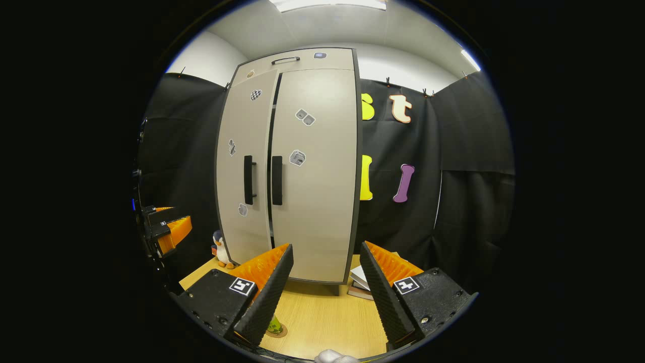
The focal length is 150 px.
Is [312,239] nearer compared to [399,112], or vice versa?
[312,239]

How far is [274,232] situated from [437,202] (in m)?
1.155

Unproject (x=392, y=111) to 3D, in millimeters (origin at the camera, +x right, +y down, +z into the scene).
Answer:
(503, -673, 842)

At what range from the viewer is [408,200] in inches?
37.62

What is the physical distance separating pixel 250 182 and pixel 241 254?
0.365 m

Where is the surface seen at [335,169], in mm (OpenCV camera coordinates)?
(33, -72, 401)

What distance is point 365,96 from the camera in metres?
0.833

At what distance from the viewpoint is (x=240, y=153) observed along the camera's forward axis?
0.445 metres

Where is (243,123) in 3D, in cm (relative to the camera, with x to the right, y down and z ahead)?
(-27.9, -27.9, 42.3)

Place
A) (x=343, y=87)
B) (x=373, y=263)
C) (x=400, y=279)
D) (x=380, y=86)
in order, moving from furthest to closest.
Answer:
(x=380, y=86) > (x=343, y=87) > (x=373, y=263) > (x=400, y=279)

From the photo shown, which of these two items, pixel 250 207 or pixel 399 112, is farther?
pixel 399 112

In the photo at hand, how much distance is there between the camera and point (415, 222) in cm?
97.1

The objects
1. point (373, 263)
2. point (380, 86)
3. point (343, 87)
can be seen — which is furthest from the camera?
point (380, 86)

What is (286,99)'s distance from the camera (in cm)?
37.5

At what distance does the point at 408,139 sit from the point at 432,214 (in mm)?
670

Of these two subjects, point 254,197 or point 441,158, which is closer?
point 254,197

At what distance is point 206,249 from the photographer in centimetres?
85.6

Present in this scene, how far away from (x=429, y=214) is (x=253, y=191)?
1168mm

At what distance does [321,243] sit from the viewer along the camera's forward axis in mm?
442

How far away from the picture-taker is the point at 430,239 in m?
0.960

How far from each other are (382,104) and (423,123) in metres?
0.374

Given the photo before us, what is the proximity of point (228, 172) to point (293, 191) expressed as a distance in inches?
10.99

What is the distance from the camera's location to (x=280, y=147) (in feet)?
1.327
